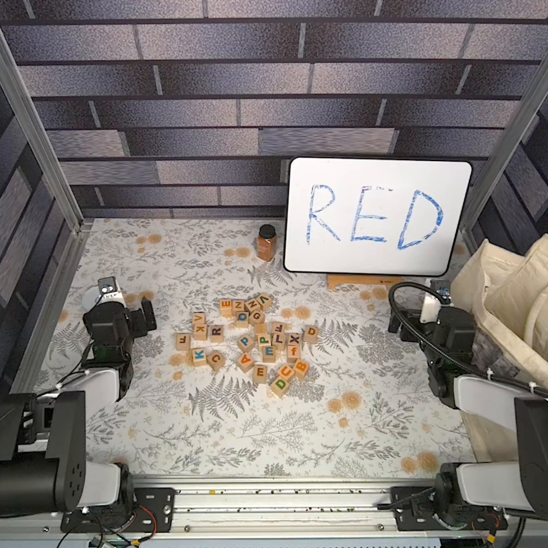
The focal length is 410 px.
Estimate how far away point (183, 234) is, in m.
1.205
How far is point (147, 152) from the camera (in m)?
1.093
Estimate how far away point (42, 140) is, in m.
1.036
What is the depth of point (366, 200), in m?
0.958
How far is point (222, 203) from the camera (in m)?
1.235
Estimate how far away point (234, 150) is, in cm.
109.4
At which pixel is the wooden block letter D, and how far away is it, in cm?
(279, 386), 88.1 cm
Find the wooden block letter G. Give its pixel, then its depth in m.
(215, 359), 0.919 m
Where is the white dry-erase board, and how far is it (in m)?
(343, 215), 0.980 m
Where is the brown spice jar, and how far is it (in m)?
(266, 240), 1.081 m
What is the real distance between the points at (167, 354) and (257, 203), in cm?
52.6
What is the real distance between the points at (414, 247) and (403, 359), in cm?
27.3
